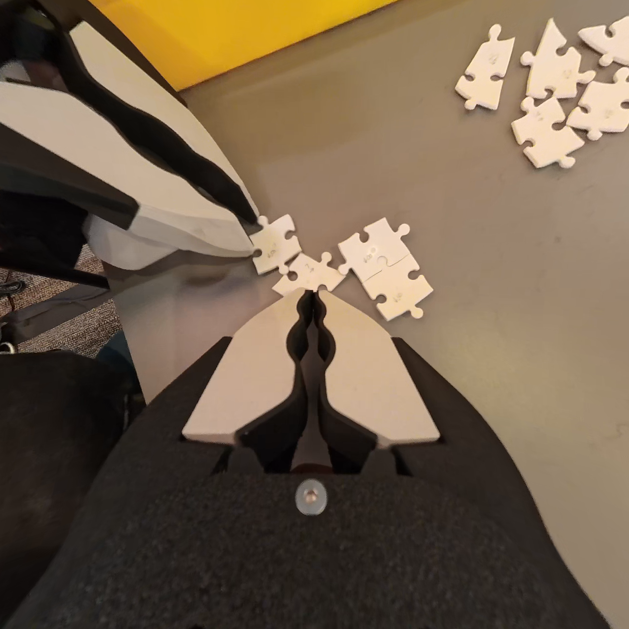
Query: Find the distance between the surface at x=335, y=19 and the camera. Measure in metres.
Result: About 0.156 meters.
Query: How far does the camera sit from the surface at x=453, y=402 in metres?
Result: About 0.072 meters.
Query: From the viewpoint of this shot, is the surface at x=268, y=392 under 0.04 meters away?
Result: No.
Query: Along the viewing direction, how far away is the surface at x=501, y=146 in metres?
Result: About 0.143 meters.
